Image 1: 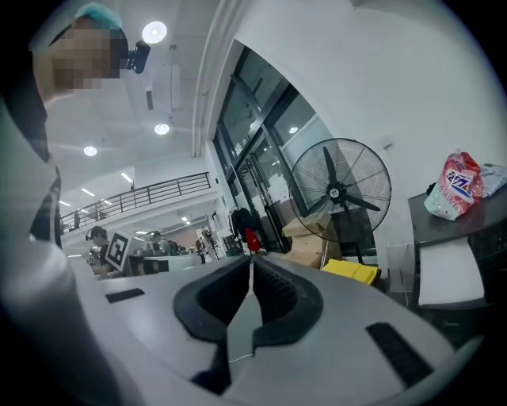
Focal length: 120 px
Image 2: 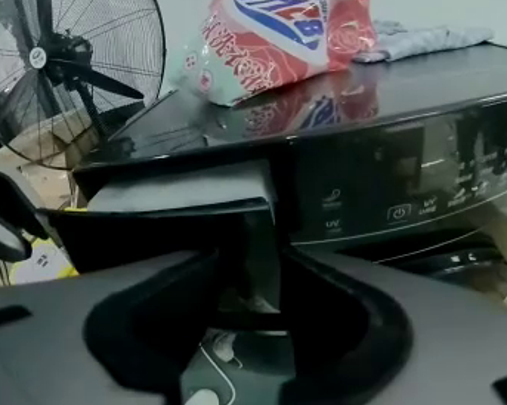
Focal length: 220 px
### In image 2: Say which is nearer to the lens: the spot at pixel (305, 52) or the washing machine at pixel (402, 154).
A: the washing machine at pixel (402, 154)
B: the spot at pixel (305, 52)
A: the washing machine at pixel (402, 154)

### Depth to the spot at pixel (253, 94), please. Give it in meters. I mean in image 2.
0.2 m

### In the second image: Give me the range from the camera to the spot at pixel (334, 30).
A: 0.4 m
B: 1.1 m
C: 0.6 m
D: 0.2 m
D: 0.2 m

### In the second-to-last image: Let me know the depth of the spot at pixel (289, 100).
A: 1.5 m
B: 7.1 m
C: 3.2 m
A: 1.5 m

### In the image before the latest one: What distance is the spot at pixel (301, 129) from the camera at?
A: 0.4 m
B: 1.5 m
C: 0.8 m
B: 1.5 m

